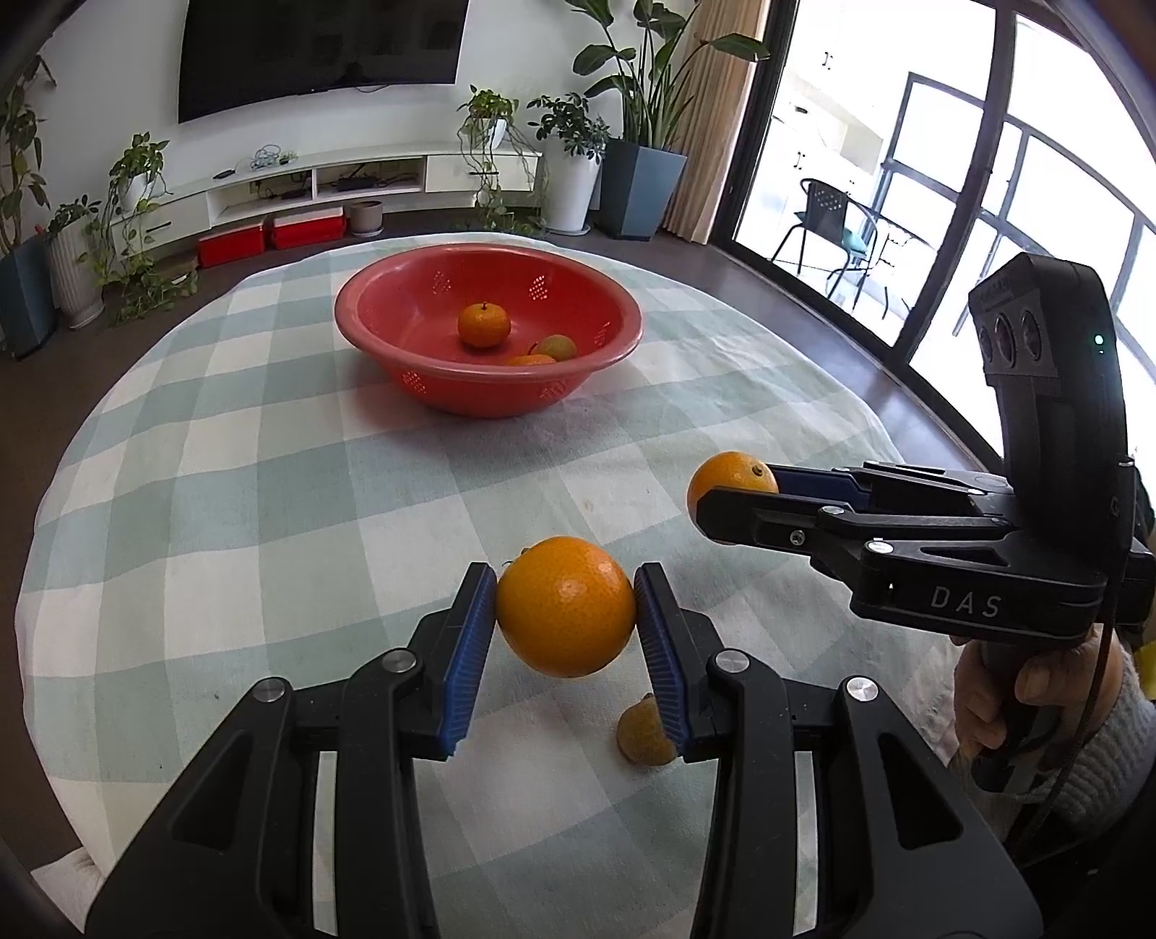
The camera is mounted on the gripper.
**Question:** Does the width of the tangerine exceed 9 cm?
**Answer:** no

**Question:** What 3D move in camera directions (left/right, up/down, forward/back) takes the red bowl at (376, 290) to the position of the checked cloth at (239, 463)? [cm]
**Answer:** left: 5.2 cm, down: 11.9 cm and back: 7.1 cm

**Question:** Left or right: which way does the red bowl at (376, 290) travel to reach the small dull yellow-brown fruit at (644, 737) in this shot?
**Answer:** right

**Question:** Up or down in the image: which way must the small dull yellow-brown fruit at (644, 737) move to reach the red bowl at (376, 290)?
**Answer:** up

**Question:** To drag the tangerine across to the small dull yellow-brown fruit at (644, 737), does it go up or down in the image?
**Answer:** down

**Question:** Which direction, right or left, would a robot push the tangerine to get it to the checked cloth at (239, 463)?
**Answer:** left

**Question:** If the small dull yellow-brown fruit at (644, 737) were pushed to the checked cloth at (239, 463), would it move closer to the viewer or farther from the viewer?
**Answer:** farther

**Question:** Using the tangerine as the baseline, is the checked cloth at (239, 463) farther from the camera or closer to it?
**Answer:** closer

